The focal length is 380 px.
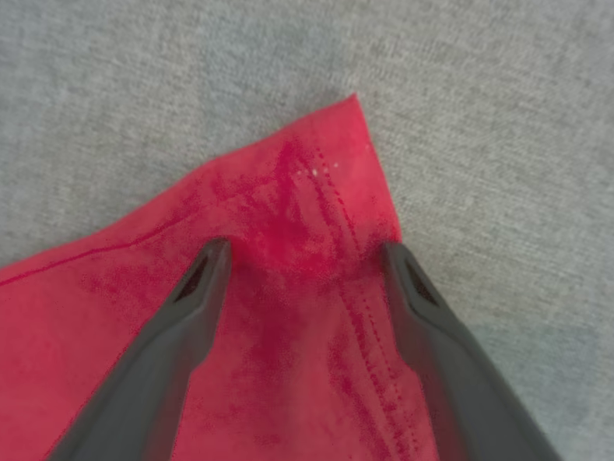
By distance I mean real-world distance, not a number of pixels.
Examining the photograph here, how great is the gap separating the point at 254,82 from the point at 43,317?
3.38 inches

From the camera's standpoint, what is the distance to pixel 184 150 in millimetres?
94

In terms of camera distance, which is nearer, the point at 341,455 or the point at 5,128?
the point at 5,128

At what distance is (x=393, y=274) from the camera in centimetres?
8.9

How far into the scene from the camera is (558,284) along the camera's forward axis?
4.18 inches

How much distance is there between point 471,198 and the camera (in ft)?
0.33

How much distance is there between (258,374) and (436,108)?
0.09 meters

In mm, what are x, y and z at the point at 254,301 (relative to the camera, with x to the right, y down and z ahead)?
(-15, 19, 104)

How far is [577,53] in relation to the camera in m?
0.09

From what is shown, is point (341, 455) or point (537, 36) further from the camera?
point (341, 455)

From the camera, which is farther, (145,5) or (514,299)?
(514,299)

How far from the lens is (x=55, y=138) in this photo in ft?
0.30

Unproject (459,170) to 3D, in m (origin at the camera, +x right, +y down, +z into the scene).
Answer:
(0.038, -0.015, 0.098)

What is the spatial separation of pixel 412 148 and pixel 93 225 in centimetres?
8.5

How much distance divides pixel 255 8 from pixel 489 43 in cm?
5.7

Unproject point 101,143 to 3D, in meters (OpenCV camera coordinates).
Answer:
(-0.052, -0.022, 0.093)

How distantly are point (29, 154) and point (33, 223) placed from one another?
0.060 ft

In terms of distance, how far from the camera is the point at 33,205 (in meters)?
0.10

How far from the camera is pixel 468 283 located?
10.5cm

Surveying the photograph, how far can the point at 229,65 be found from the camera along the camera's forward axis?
90 millimetres

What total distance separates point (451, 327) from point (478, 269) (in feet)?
0.12
